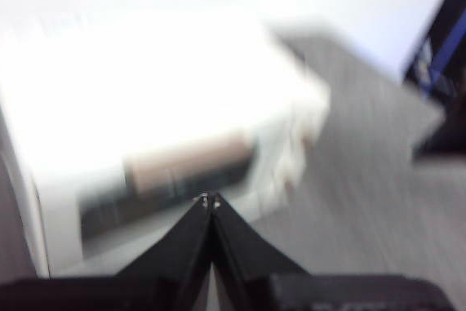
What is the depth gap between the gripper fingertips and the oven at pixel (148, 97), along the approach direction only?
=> The oven at pixel (148, 97): 29 cm.
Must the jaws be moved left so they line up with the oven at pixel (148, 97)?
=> yes
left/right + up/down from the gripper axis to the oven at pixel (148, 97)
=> It's 7 cm to the left and 4 cm down in the gripper's frame.
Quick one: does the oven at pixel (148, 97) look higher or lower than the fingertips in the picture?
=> In the picture, the oven at pixel (148, 97) appears higher than the fingertips.
